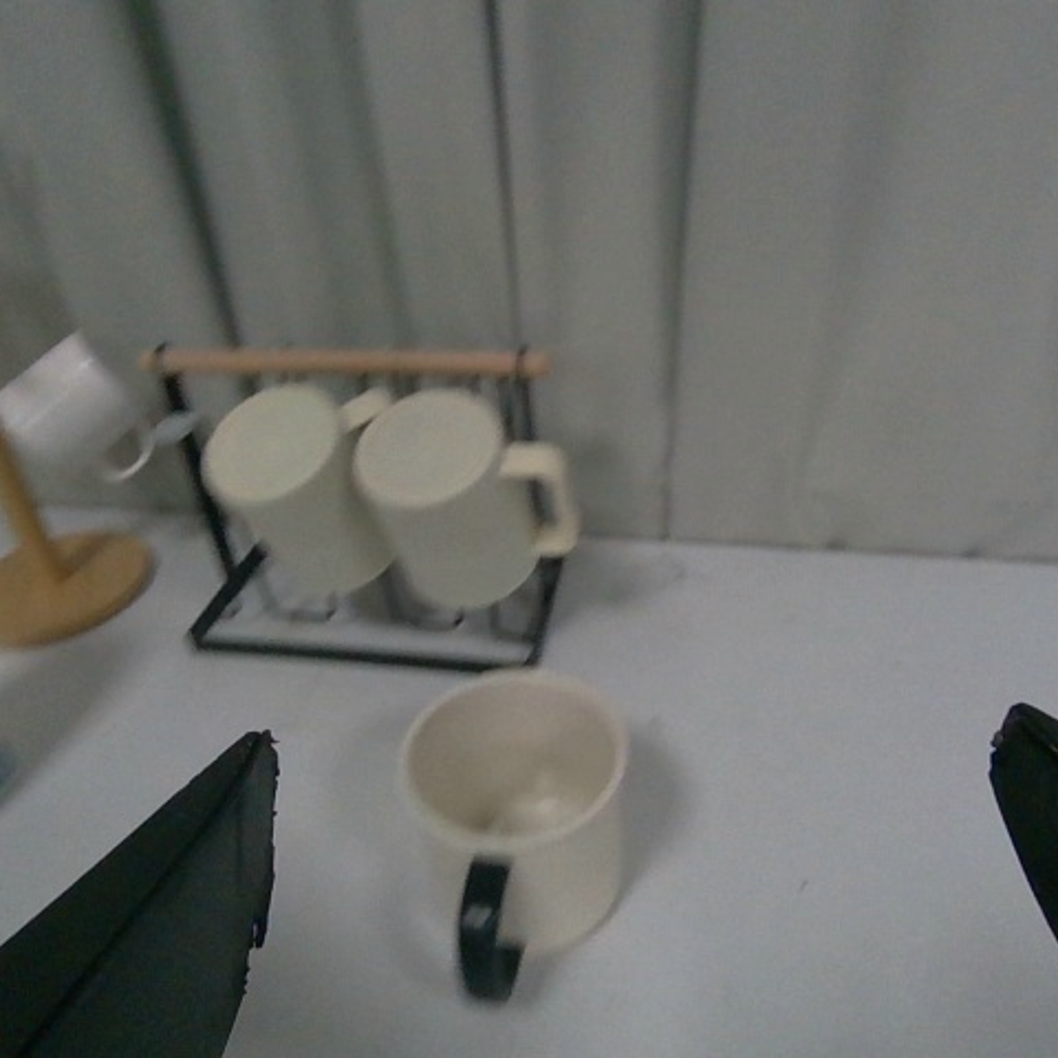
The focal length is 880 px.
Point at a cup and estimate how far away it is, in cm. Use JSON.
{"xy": [514, 761], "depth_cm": 42.7}
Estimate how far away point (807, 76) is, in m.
0.395
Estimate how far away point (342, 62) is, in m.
0.450
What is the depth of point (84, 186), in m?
0.511
